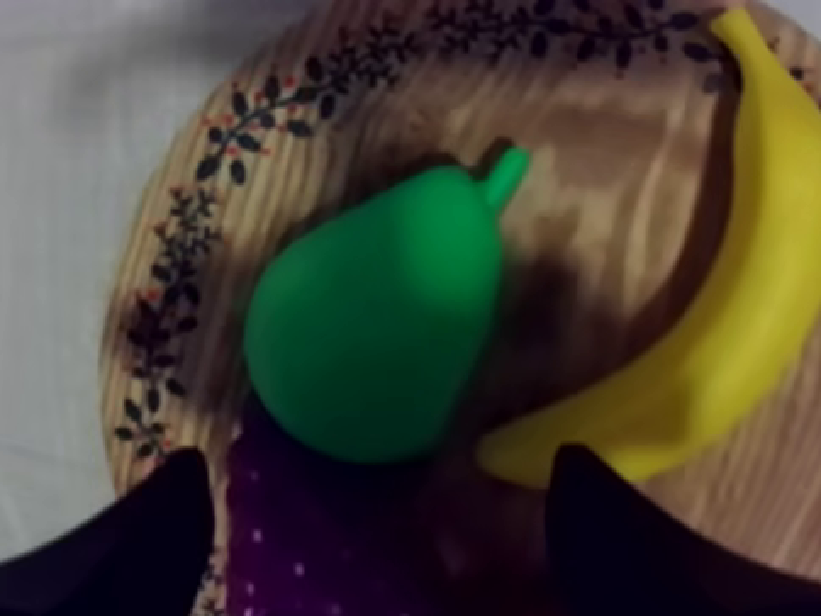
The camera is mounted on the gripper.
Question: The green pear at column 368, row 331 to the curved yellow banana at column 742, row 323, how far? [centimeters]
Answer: About 9.5cm, straight-line.

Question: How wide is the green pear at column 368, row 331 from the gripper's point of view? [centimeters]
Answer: Maybe 5.9cm.

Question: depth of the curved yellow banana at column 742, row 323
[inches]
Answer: It's roughly 6.0in from the lens.

